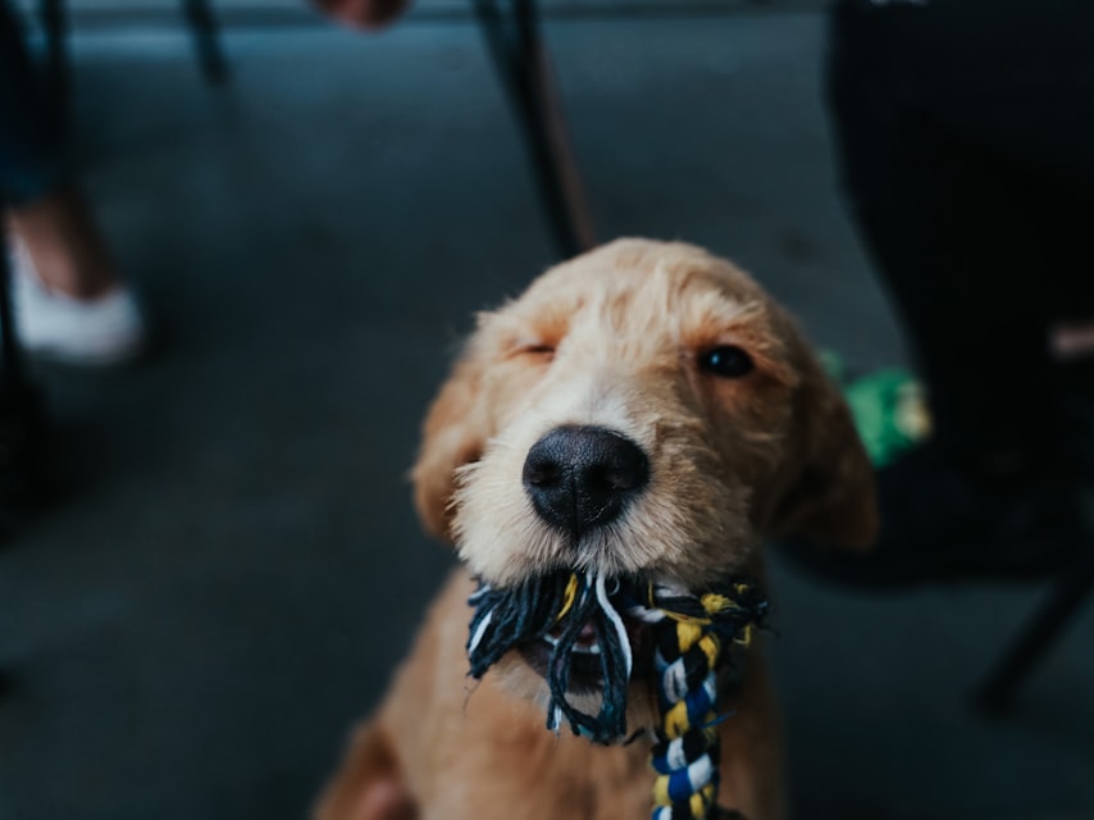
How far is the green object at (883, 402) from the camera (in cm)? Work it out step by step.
Opposite edges: (825, 350), (883, 468)
Real size ≈ 7.7 cm
Size in the image = √((883 − 825)² + (468 − 350)²) = 131 px
Focal length ≈ 1450 px
Depth = focal length × real size / size in the image = 1450 × 7.7 / 131 = 85.2 cm
